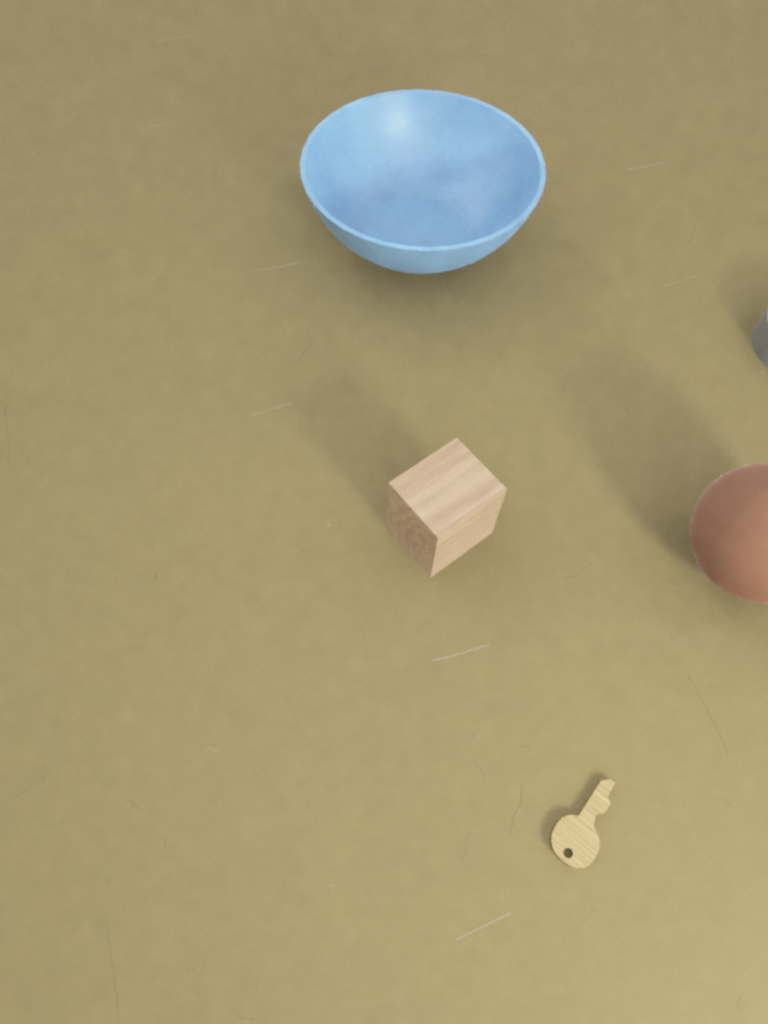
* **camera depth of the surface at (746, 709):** 326 millimeters
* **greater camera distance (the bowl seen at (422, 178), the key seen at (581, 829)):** The bowl
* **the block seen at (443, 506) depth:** 321 millimeters
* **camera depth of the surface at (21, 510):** 369 millimeters
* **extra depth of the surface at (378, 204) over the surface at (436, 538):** 161 millimeters
